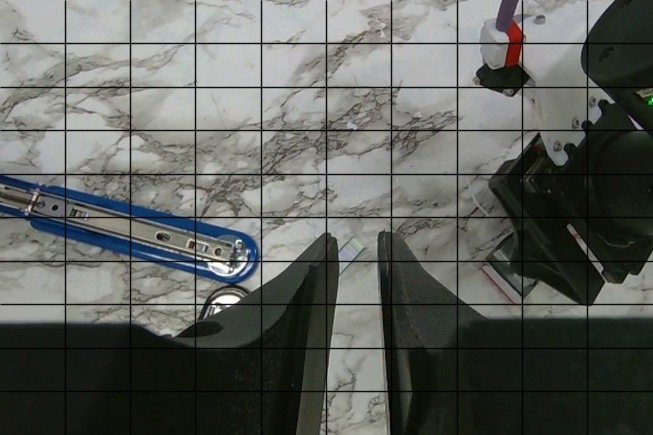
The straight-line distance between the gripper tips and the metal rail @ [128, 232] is 22 centimeters.
